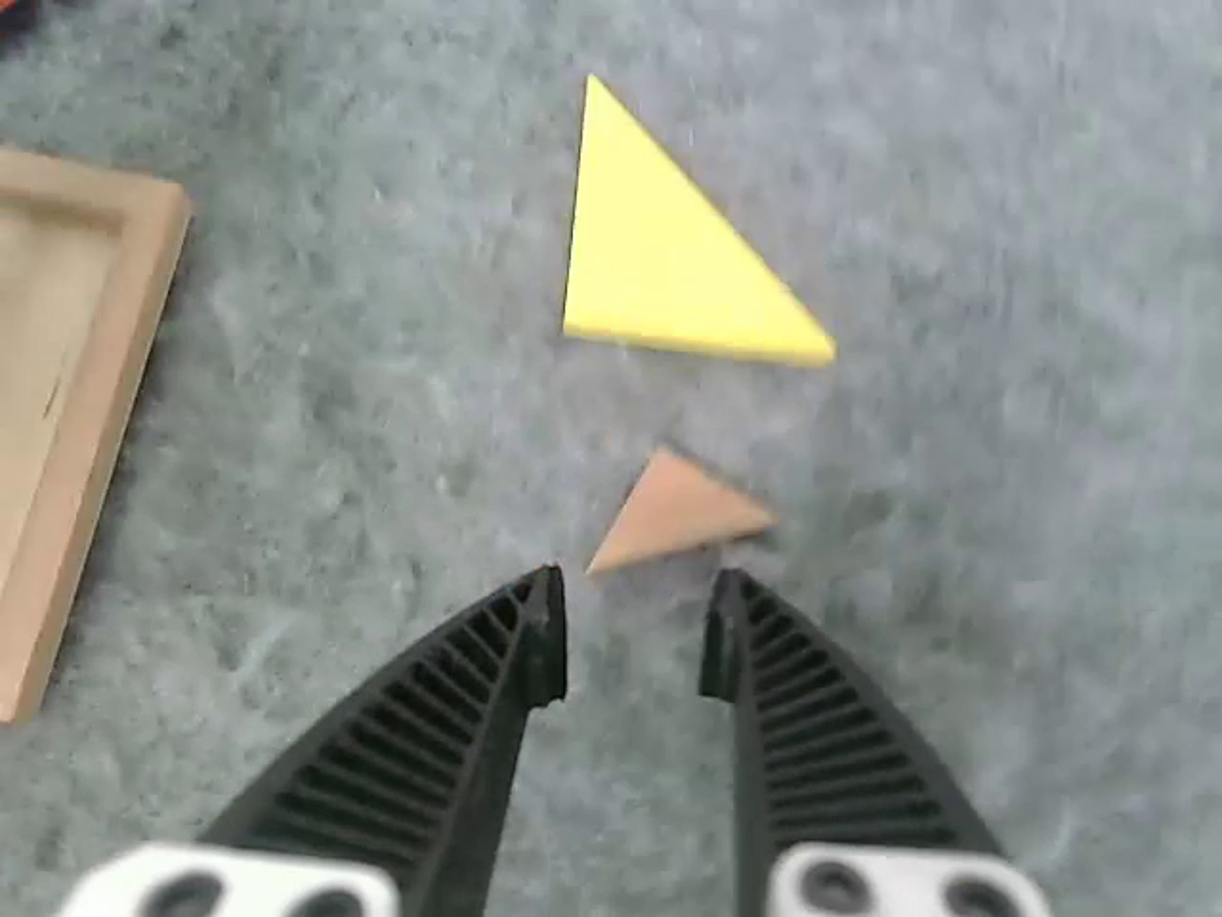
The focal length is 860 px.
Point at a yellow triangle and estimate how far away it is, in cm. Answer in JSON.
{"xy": [659, 258], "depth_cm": 22.2}
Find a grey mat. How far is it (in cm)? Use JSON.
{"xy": [1051, 191], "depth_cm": 24.8}
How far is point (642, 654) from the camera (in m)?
0.20
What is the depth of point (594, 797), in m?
0.19
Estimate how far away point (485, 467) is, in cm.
20.8
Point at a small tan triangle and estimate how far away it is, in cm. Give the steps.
Pixel: (673, 512)
Edges: (658, 447), (683, 551)
Size in the image = sqrt((683 - 658)^2 + (551 - 447)^2) = 107 px
Physical size: about 2.6 cm
Distance = focal length * physical size / size in the image = 860 * 2.6 / 107 = 20.9 cm
